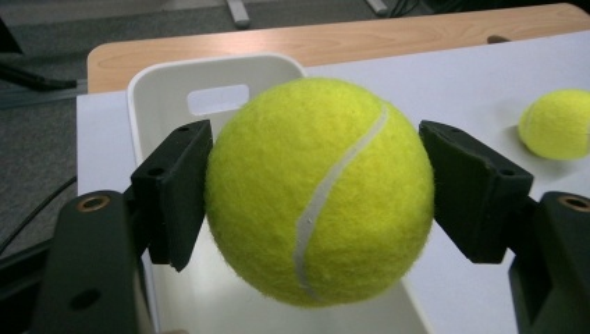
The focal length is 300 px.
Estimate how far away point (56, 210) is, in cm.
87.3
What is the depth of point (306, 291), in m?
0.081
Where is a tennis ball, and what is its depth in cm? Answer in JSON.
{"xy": [320, 184], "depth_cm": 7.4}
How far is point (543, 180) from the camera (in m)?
0.287
